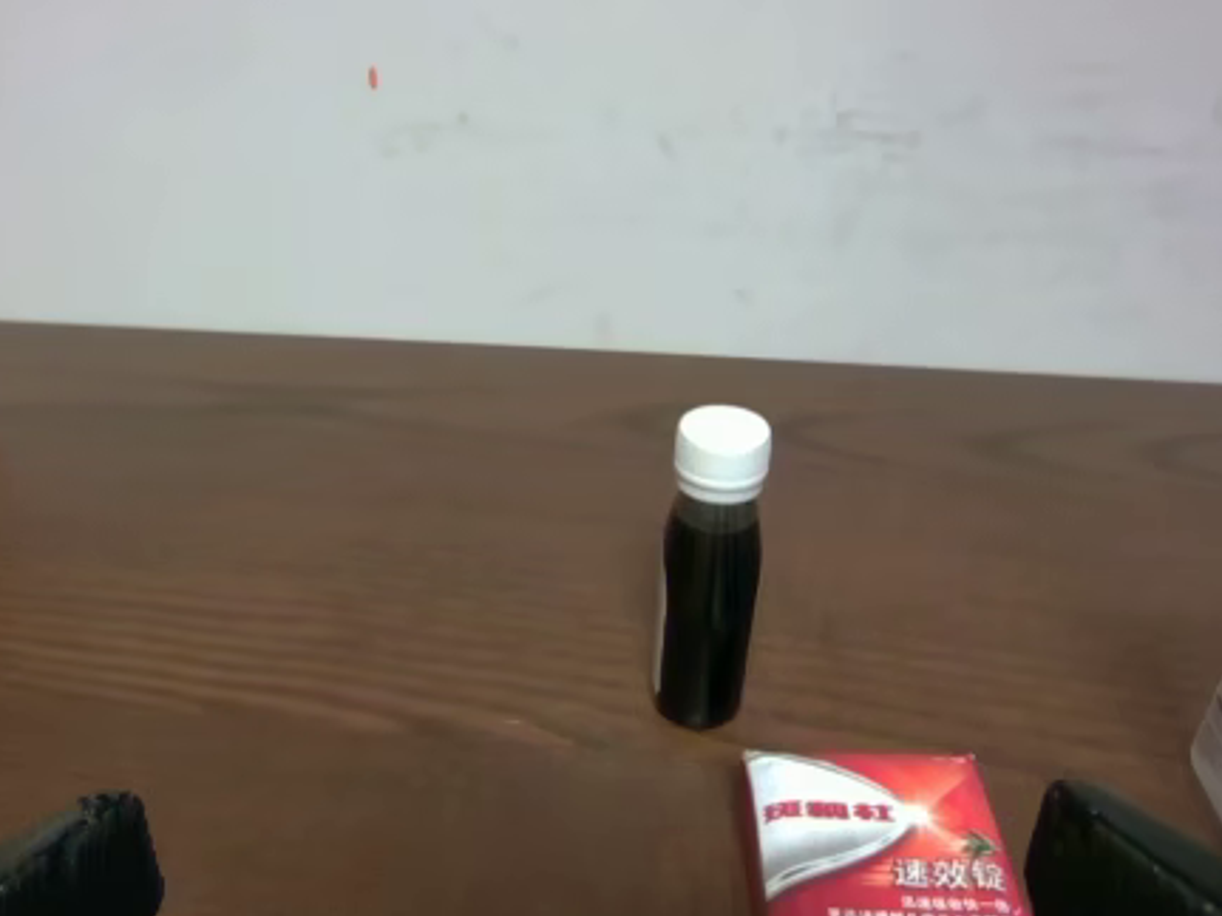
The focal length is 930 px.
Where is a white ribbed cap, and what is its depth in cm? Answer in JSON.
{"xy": [724, 435], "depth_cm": 28.8}
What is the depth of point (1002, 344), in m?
0.590
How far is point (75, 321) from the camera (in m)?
0.664
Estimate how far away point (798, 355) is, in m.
0.611
